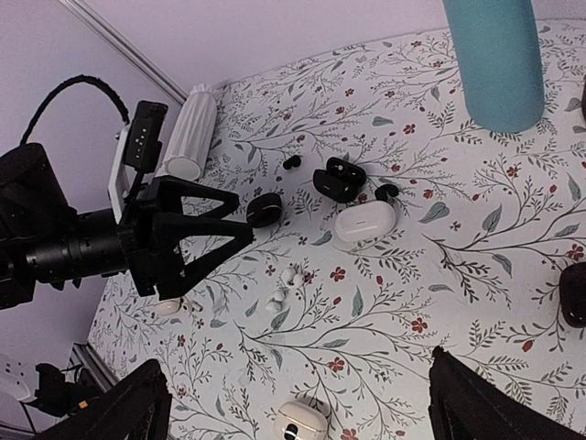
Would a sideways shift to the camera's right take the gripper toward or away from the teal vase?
Toward.
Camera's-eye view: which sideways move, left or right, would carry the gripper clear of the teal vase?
Left.
